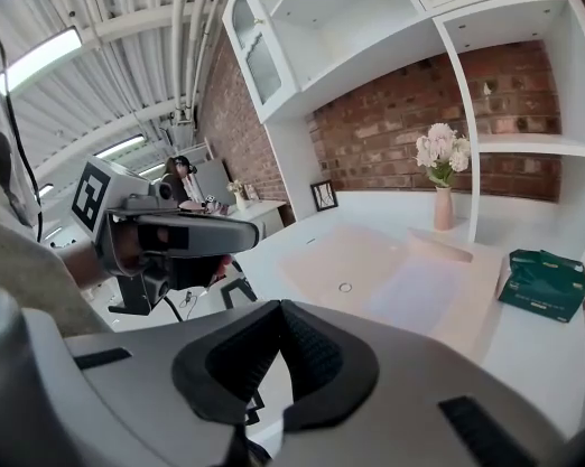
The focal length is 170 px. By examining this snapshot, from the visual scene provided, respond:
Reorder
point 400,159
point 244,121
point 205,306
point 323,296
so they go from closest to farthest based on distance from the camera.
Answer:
point 323,296 < point 400,159 < point 244,121 < point 205,306

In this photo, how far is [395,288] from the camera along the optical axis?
0.33 metres

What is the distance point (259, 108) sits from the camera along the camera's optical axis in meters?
0.61

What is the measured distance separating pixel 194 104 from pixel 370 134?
123.38 inches

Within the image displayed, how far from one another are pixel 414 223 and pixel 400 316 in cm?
37.1

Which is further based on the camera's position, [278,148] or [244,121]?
[244,121]

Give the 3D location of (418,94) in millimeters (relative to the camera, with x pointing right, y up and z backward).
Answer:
(437, 457, -395)

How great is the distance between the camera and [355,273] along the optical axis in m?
0.41

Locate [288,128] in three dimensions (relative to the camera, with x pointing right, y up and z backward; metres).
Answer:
(-0.015, 0.510, -0.736)

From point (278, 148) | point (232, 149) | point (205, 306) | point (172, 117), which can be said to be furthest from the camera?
point (172, 117)

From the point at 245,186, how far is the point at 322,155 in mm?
1430

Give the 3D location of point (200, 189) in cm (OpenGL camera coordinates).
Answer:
(-138.7, 64.5, -228.9)

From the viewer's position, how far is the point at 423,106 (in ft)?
1.34

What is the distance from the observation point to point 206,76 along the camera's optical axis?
5.084 feet

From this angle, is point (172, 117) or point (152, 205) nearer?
point (152, 205)

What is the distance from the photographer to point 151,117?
6.686 ft

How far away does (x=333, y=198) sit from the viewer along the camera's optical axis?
0.87 meters

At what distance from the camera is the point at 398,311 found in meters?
0.28

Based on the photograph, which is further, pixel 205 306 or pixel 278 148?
pixel 205 306

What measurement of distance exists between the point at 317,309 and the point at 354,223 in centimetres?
61.3

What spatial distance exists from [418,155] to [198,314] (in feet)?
6.64

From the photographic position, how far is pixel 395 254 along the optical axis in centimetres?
42.1

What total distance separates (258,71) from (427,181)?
0.80m
